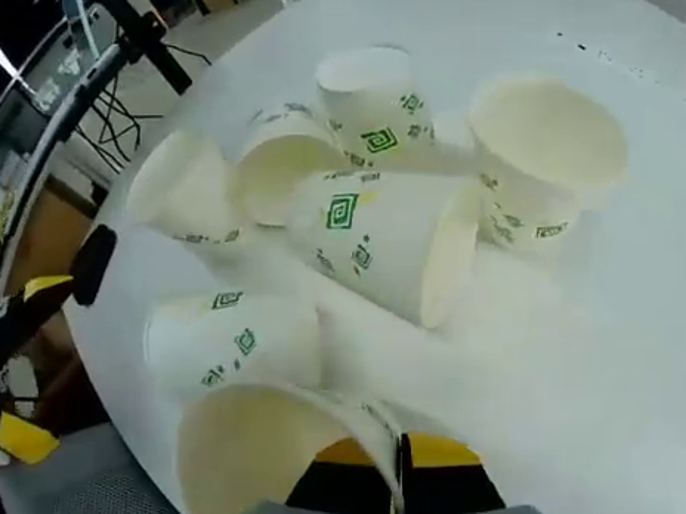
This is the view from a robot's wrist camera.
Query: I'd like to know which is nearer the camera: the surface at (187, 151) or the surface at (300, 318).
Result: surface at (300, 318)
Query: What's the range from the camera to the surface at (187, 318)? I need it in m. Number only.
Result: 0.141
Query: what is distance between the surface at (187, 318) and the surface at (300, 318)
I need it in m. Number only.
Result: 0.060
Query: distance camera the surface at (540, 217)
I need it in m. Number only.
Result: 0.119
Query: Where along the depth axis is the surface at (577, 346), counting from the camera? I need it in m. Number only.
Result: 0.132
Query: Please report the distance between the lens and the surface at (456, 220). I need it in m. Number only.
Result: 0.131
